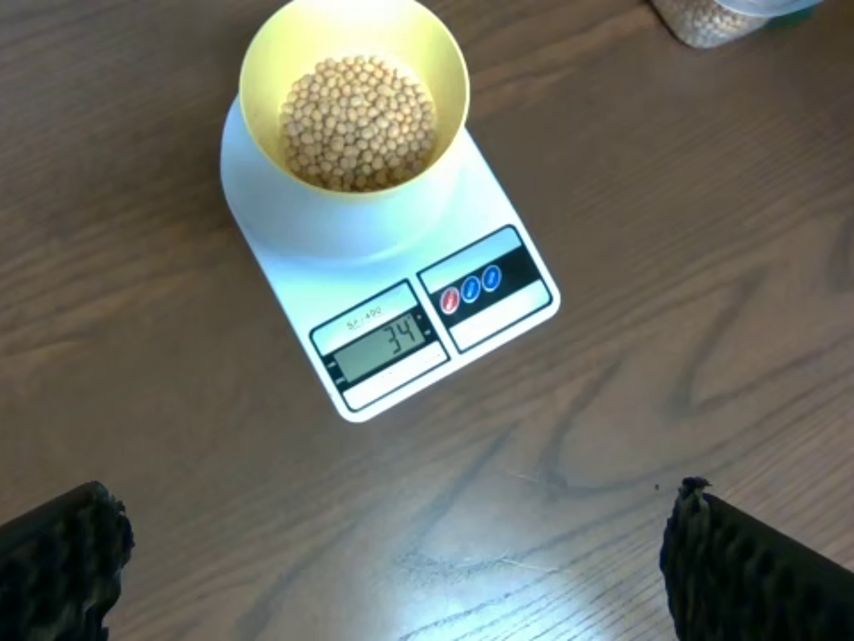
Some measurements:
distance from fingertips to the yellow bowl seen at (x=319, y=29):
30 centimeters
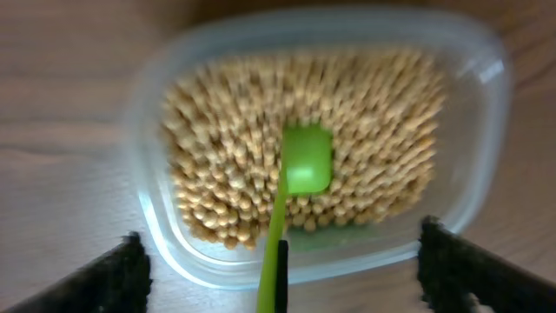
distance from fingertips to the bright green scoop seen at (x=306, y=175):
5 centimeters
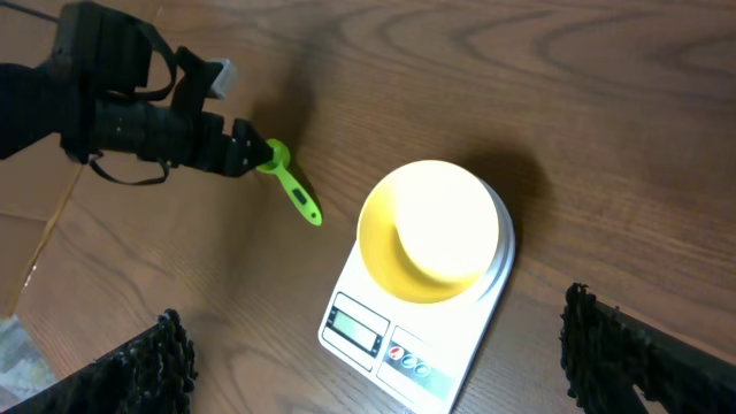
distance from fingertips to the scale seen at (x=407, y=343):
27 centimeters
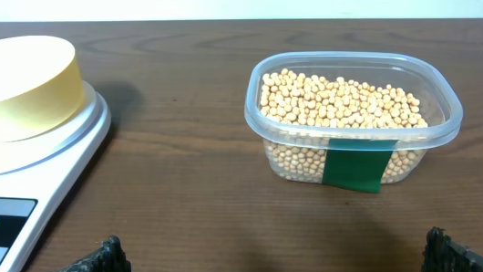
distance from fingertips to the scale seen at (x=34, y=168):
25 centimeters
